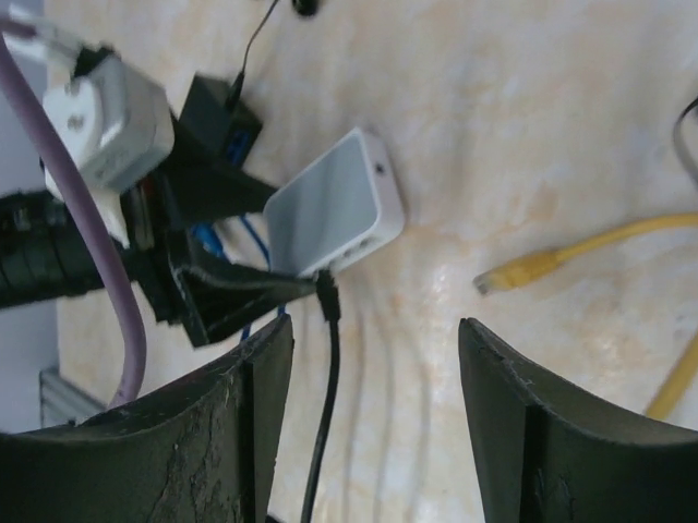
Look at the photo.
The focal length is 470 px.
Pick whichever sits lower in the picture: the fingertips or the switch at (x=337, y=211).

the fingertips

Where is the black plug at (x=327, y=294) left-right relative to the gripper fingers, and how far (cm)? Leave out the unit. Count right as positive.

-3.4

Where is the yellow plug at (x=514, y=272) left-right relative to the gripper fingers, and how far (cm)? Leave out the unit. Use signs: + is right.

7.1

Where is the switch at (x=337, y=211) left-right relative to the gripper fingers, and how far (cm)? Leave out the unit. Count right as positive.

-2.7

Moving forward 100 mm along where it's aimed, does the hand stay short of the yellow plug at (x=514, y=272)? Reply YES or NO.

NO

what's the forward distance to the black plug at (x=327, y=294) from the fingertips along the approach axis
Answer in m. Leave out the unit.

0.098

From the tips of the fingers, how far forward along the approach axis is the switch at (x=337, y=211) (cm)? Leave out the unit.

13.3

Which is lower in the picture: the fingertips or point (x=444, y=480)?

point (x=444, y=480)

